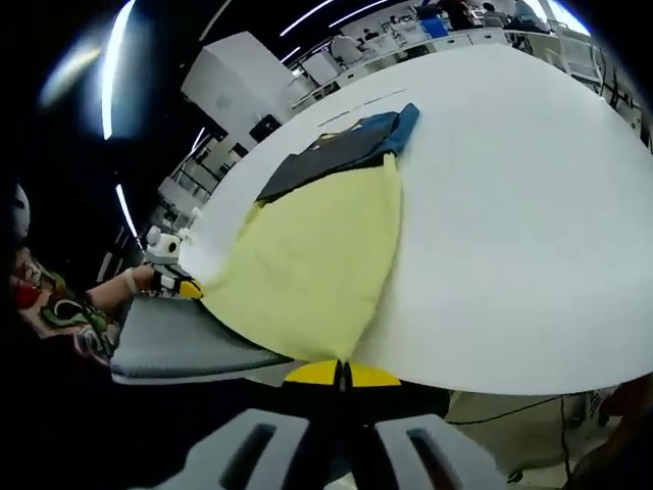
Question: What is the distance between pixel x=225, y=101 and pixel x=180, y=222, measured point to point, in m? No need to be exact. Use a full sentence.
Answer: Pixel x=225, y=101 and pixel x=180, y=222 sit about 2.84 m from each other.

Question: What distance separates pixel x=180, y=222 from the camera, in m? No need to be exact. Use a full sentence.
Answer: From the lens, pixel x=180, y=222 is about 3.73 m away.

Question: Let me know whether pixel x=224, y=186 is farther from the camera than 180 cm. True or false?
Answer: false

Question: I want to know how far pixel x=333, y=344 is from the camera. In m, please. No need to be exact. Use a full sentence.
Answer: The distance between the lens and pixel x=333, y=344 is 0.14 m.

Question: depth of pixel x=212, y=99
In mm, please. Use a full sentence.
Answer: From the lens, pixel x=212, y=99 is about 2122 mm away.

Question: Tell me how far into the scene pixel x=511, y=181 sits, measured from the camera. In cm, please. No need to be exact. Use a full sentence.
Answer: Along the camera's viewing axis, pixel x=511, y=181 is 13 cm out.

